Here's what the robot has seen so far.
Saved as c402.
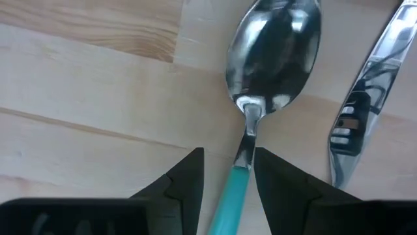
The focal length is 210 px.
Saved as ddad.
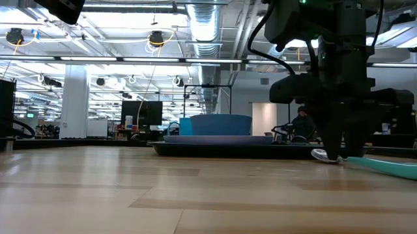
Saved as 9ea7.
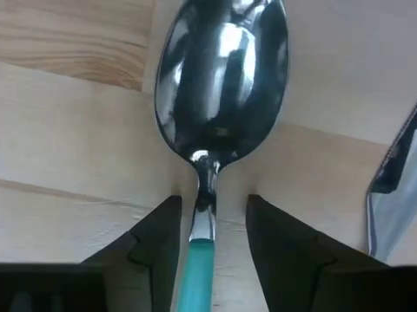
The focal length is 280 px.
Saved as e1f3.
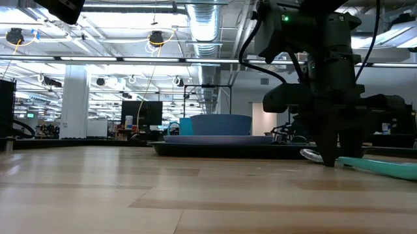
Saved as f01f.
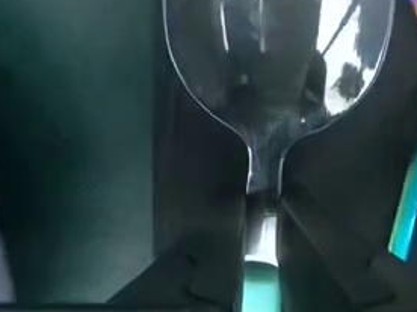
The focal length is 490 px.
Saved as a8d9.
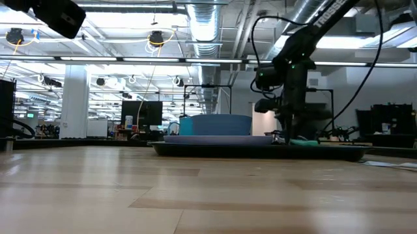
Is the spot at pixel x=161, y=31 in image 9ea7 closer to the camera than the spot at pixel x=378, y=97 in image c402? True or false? true
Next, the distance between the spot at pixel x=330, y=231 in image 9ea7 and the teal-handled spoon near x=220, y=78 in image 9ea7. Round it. 0.08 meters
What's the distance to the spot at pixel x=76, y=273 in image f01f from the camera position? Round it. 0.15 meters
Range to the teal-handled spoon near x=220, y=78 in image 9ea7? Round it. 0.08 meters
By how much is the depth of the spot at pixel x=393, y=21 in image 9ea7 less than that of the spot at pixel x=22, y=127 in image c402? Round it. 0.03 meters
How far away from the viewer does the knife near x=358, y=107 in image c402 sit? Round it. 0.11 meters
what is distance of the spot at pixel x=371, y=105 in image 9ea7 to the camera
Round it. 0.10 meters
